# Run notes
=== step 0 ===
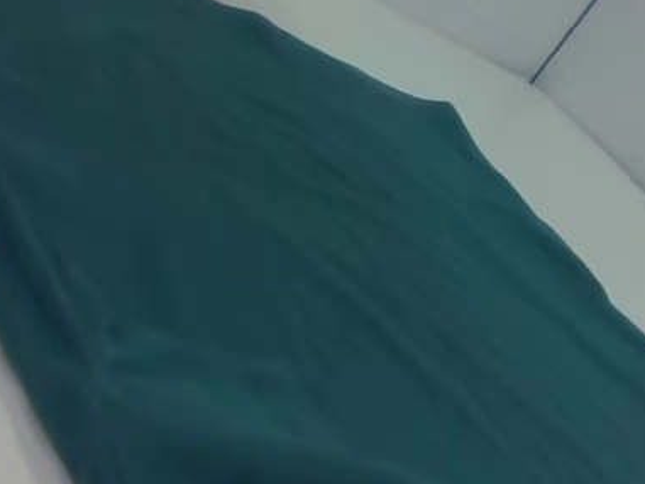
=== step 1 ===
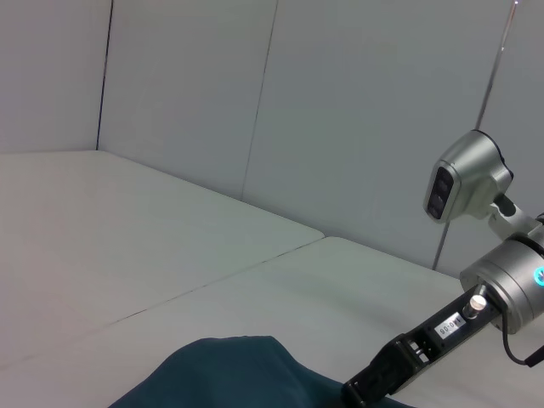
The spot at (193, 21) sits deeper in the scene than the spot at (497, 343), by forty-one centimetres.
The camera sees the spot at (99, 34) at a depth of one hundred ten centimetres.
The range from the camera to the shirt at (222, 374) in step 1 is forty-four centimetres.
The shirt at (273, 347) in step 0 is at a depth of thirty-nine centimetres.
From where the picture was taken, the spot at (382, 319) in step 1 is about sixty-two centimetres away.
